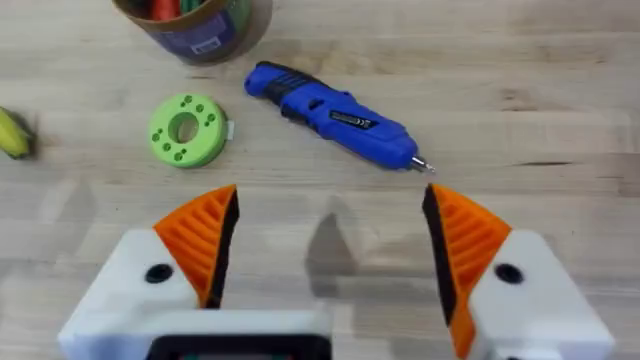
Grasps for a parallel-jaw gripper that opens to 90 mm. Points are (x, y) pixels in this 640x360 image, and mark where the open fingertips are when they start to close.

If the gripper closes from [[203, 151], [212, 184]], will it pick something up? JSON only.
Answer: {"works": false, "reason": "finger_hits_object"}

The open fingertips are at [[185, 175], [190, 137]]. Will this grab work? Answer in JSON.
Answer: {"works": true}

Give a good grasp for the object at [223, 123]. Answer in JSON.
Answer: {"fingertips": [[189, 186], [191, 127]]}

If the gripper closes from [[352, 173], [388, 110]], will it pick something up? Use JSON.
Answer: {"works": false, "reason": "off_balance"}

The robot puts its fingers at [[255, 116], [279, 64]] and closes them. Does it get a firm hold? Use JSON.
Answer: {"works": false, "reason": "off_balance"}

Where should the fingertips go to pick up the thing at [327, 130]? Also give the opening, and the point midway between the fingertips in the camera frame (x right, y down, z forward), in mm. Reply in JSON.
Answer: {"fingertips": [[319, 147], [357, 88]], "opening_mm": 79, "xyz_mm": [15, -62, 397]}

